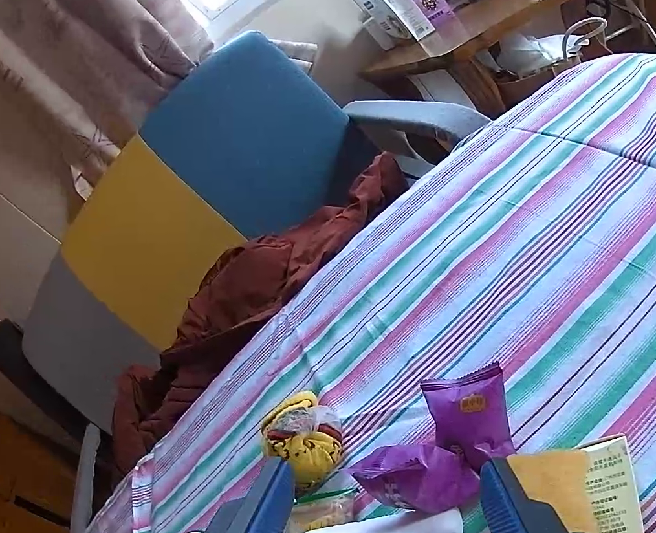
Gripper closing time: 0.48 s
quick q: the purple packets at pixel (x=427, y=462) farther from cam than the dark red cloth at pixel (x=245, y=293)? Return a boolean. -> False
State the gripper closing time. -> 0.48 s
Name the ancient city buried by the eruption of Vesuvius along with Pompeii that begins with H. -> Herculaneum
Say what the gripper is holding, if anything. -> Nothing, its jaws are apart
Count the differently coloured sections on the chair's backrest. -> Three
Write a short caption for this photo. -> Chair beside a bed with striped fabric
